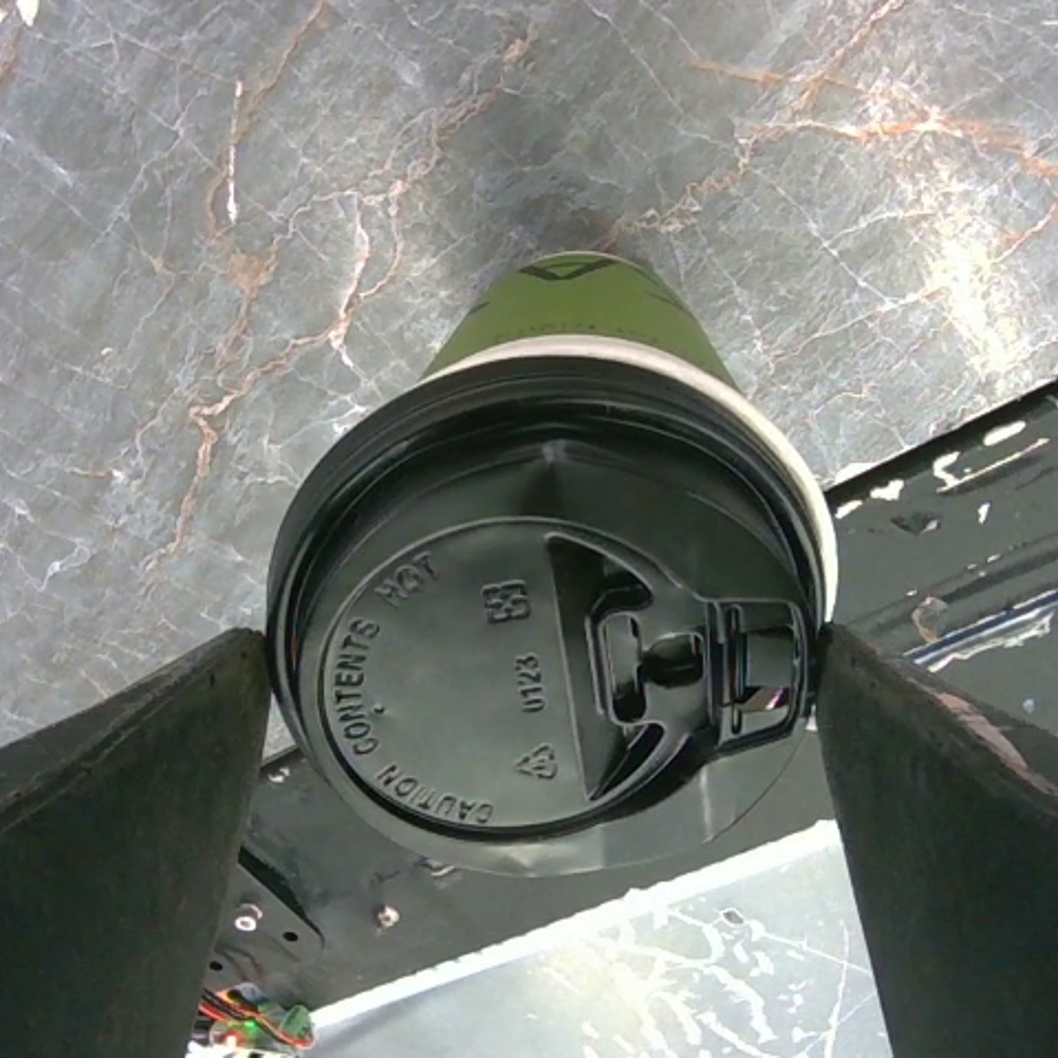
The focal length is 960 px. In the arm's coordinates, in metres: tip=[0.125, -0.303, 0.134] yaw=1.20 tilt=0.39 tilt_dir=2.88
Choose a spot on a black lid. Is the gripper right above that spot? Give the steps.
Black lid: at (543, 607)
Where the gripper would land: (536, 651)
Offset right in the picture ≈ 0.001 m
Offset up in the picture ≈ 0.017 m
Picture right, in the arm's axes = (cos(yaw), sin(yaw)) = (cos(1.20), sin(1.20)) = (0.362, 0.932)
Picture up, in the arm's axes = (-sin(yaw), cos(yaw)) = (-0.932, 0.362)
Move = offset right × picture right + offset up × picture up = 0.001 × (0.362, 0.932) + 0.017 × (-0.932, 0.362) = (-0.015, 0.007) m
Target = tip + move = (0.125, -0.303) + (-0.015, 0.007) = (0.110, -0.296) m
Length of the move = √((-0.015)² + 0.007²) = 0.017 m
Lined up (within 0.02 m)? 0.017 < 0.02, so yes
